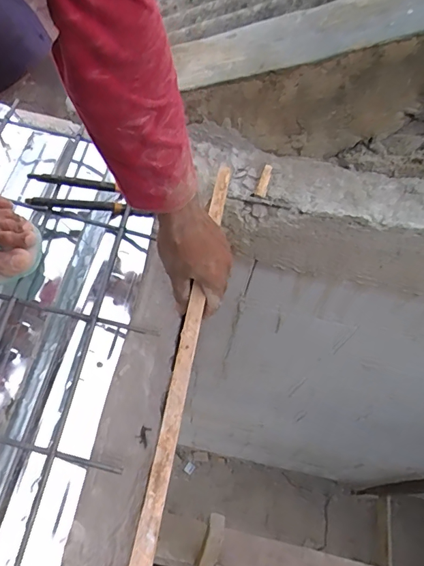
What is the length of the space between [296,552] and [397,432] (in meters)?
0.577

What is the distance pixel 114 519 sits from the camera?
462 millimetres

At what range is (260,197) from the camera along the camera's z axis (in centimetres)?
67.9

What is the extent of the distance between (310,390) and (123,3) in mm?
1314

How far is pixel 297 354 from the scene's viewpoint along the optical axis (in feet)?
3.848

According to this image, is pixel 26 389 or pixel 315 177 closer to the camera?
pixel 26 389

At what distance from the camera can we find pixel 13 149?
2.277 ft

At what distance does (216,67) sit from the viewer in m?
0.615

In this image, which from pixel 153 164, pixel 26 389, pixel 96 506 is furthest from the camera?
pixel 26 389

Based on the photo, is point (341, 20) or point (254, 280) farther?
point (254, 280)

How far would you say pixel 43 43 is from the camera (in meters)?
0.209

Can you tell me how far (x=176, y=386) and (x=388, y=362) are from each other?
2.578 feet

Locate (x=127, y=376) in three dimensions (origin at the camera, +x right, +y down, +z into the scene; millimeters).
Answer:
(-104, 115, 528)

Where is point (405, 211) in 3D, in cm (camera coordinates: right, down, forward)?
(29.5, -11.0, 66.9)

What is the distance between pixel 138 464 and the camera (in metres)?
0.486

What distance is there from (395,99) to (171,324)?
428 mm

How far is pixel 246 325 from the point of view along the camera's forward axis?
3.533 ft

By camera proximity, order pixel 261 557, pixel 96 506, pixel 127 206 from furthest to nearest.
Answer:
pixel 261 557, pixel 127 206, pixel 96 506

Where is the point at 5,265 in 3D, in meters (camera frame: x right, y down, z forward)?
(-0.254, -0.021, 0.511)

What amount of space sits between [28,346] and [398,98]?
1.925 ft

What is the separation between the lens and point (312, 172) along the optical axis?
0.704 meters

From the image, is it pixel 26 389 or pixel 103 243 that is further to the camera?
pixel 103 243

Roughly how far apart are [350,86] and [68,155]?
43.8 cm
